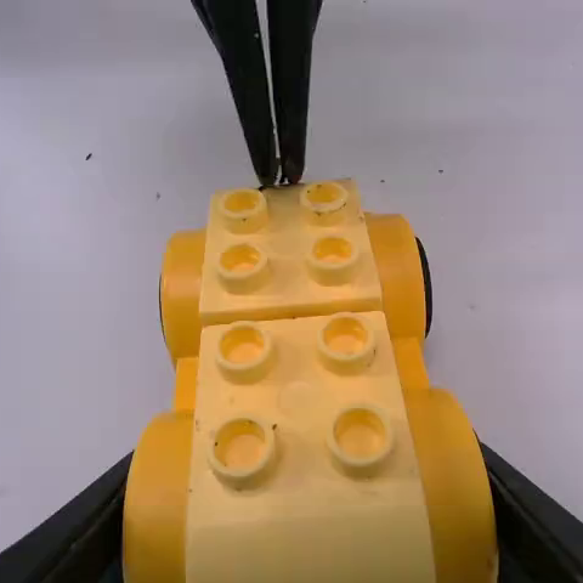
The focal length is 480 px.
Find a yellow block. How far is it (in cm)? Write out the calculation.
Pixel: (305, 492)
Edge pixels: (193, 447), (413, 447)
Span in pixels = 413 - 193 = 220 px
Real span: about 3.4 cm
Depth = focal length * real span / span in pixels = 480 * 3.4 / 220 = 7.4 cm
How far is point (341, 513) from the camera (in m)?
0.067
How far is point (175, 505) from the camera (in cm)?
7.0
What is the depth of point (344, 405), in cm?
7.5
